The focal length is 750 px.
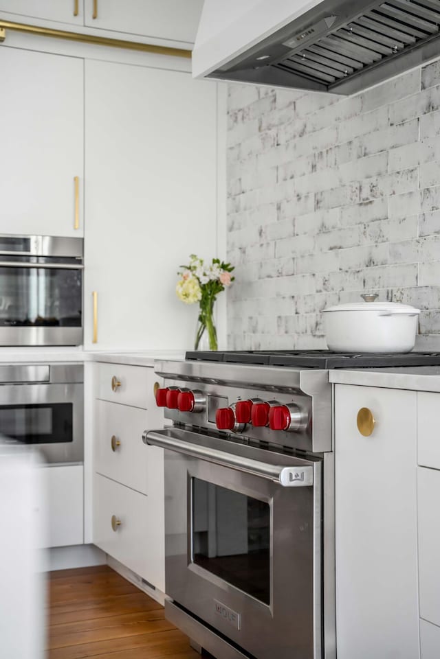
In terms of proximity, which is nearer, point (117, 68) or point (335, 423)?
point (335, 423)

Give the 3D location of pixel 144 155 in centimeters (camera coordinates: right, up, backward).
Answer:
(-33, 77, -327)

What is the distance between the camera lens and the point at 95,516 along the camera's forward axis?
3.04m

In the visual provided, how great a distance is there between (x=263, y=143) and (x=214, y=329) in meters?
0.79

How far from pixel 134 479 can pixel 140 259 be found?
1.04 m

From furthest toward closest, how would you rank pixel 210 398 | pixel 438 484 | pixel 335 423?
pixel 210 398
pixel 335 423
pixel 438 484

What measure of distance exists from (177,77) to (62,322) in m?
1.21

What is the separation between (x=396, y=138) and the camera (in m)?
2.26

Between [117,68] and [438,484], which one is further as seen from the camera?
[117,68]

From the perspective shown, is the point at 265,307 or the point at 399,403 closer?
the point at 399,403

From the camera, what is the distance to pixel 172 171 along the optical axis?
3.33m

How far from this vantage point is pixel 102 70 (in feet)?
10.4

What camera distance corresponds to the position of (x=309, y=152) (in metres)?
2.72

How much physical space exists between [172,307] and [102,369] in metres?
0.50

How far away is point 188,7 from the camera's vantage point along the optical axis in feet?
10.7

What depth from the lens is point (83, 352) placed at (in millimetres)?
3104

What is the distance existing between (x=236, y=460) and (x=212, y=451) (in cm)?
13

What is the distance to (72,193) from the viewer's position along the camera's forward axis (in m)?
3.15

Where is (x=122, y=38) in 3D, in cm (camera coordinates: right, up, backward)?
(-41, 123, -315)

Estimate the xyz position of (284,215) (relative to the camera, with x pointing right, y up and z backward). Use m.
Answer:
(0.25, 0.44, -2.87)

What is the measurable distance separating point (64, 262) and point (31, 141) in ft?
1.69

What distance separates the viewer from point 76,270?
3145 mm

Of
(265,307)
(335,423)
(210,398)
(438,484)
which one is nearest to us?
(438,484)
